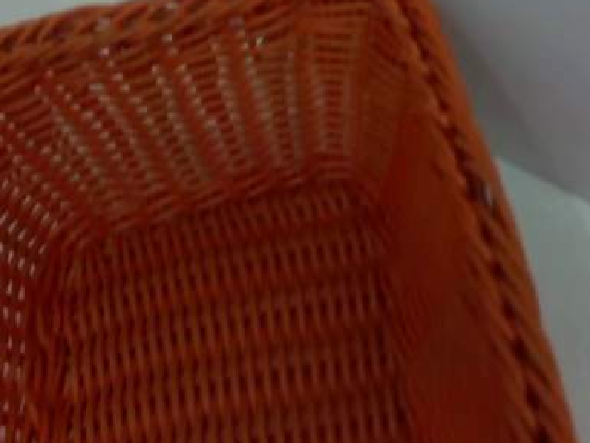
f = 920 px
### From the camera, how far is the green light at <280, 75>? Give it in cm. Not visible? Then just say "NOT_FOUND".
NOT_FOUND

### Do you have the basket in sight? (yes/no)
yes

